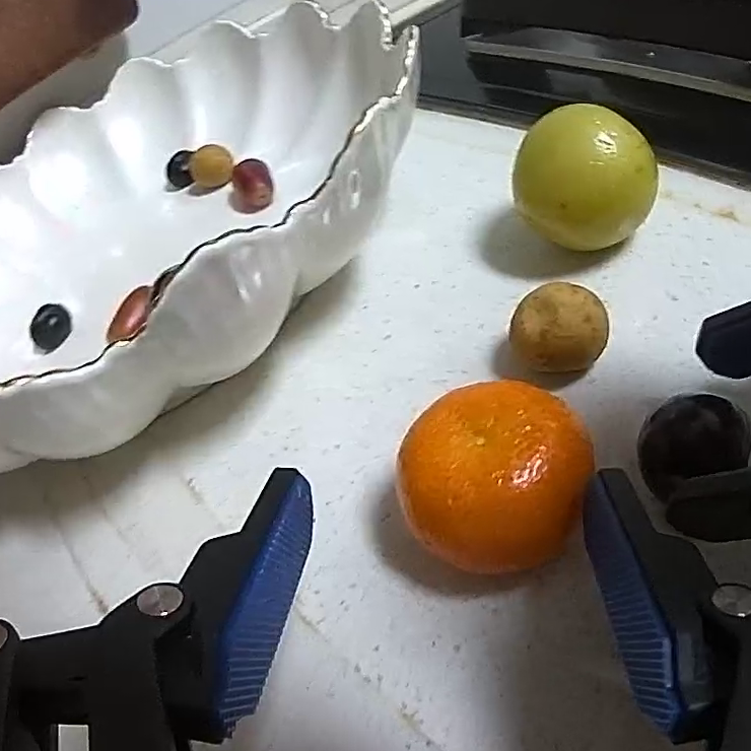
Ignoring perspective, the bigger of the small tan fruit @ column 559, row 325 and the green fruit @ column 583, row 169 is the green fruit.
the depth move for the small tan fruit @ column 559, row 325 to reach the white scalloped bowl @ column 75, row 224, relative to the camera, is farther
In the image, the green fruit @ column 583, row 169 is, relative to the white scalloped bowl @ column 75, row 224, on the right.
The horizontal direction the white scalloped bowl @ column 75, row 224 must move in the image to reach the small tan fruit @ column 559, row 325 is right.
the white scalloped bowl @ column 75, row 224 is the destination; in depth from the camera, the green fruit @ column 583, row 169 goes farther
